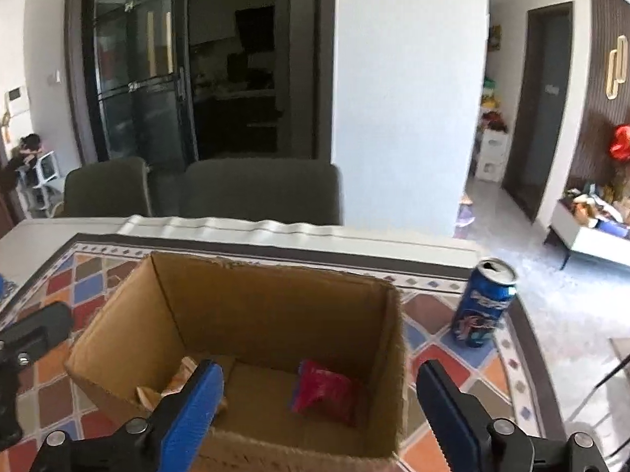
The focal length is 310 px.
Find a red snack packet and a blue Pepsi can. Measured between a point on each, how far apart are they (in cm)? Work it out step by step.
Red snack packet: pixel (323, 391), depth ≈ 27.3 cm
Blue Pepsi can: pixel (484, 302), depth ≈ 31.8 cm
Difference across the image ≈ 20.0 cm
Depth difference = 31.8 - 27.3 = 4.5 cm
Total distance = √(difference across the image² + depth difference²) = √(20.0² + 4.5²) = 20.5 cm
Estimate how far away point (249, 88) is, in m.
2.833
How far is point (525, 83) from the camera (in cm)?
209.8
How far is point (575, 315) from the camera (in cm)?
137.3
